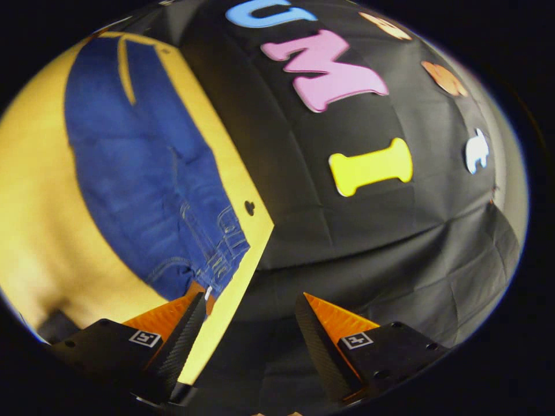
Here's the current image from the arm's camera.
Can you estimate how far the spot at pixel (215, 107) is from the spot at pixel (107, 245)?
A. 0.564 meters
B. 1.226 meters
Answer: A
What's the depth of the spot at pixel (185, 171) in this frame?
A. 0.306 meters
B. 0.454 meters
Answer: A
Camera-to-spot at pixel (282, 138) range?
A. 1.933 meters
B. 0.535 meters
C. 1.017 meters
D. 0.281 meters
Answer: B
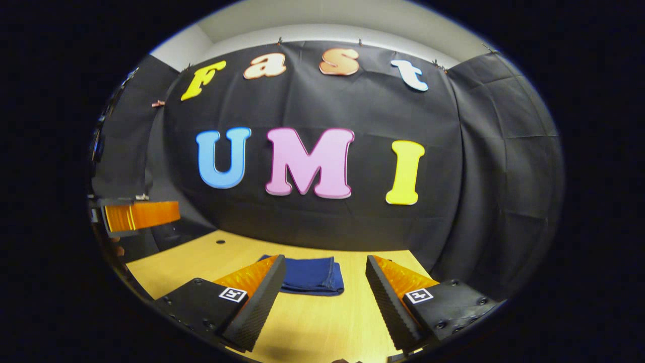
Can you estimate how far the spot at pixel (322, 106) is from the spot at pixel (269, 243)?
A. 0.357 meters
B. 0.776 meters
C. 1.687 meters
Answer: B
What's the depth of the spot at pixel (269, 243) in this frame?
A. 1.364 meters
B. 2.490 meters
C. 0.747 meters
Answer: C
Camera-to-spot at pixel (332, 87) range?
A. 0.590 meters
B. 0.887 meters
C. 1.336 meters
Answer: A
